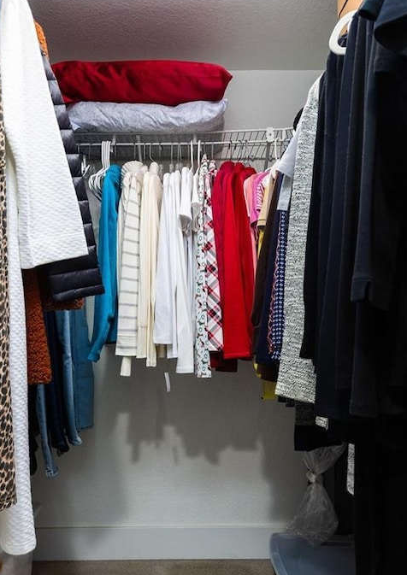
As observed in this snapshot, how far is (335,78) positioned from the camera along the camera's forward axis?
3.12 feet

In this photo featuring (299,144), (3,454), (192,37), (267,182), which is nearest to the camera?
(3,454)

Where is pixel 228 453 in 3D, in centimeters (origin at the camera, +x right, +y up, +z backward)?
(12, -79, -219)

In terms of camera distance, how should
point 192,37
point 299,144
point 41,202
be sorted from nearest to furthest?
point 41,202
point 299,144
point 192,37

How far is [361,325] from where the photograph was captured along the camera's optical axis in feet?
2.31

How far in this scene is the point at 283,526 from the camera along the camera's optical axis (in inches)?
84.9

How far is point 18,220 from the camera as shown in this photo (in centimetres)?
89

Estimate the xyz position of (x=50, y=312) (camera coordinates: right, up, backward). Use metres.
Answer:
(-0.55, -0.09, -1.65)

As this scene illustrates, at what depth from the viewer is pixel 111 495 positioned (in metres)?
2.17

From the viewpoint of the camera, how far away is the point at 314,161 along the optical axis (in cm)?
101

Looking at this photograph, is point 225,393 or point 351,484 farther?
point 225,393

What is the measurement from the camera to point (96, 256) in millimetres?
1058

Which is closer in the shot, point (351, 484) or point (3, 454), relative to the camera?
point (3, 454)

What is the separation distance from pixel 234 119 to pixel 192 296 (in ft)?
3.15

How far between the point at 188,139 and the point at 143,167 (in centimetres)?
27

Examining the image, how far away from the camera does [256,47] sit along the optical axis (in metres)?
2.00

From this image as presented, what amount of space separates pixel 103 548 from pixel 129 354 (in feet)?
3.50

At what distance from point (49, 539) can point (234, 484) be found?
0.90 m

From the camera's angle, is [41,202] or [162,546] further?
[162,546]

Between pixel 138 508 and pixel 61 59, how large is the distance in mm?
2099

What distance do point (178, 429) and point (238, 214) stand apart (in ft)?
3.53

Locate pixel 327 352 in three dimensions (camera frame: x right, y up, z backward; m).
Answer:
(0.22, -0.12, -0.83)

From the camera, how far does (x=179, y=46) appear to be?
2.00m
